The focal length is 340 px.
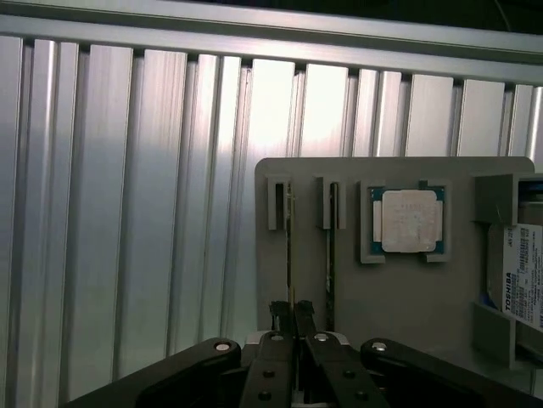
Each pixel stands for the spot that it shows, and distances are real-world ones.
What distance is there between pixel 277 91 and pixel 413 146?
4.32 inches

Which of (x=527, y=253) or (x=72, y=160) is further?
(x=72, y=160)

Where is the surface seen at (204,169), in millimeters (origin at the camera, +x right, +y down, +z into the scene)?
(-49, -29, 248)

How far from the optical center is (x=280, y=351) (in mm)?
98

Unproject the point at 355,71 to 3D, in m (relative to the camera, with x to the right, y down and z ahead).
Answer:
(0.064, -0.103, 0.251)

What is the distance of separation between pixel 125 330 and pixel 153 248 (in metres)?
0.065

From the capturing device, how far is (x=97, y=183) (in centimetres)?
24.6

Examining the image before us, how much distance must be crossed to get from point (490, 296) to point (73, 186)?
0.313 meters

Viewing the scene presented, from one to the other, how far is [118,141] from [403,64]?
0.722 ft

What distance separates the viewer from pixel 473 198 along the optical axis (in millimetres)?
244

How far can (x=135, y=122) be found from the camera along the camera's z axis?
24.7 cm

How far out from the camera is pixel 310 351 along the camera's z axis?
0.100 meters

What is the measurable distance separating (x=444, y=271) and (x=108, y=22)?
310mm

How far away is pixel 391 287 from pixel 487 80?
0.570 feet

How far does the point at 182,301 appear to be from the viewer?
0.820 feet

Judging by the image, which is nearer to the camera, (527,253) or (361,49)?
(527,253)

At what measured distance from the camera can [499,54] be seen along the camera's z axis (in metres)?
0.250

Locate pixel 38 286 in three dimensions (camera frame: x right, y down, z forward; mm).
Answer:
(-174, 58, 248)

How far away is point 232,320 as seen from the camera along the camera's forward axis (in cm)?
25.0

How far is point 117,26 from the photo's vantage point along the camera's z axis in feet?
0.800

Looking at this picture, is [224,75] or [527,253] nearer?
[527,253]
